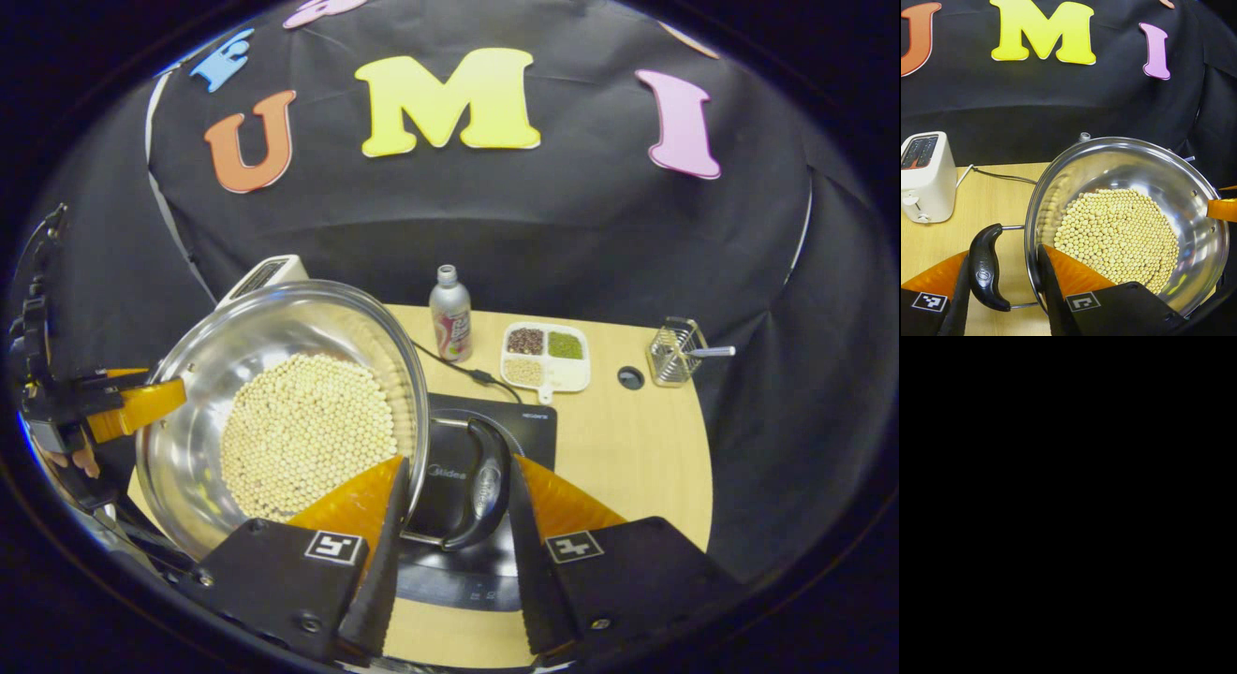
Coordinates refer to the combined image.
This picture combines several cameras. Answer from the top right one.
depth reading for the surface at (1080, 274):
104 mm
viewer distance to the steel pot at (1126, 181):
259 mm
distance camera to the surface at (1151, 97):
707 mm
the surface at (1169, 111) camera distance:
781 mm
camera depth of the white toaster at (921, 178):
260 mm
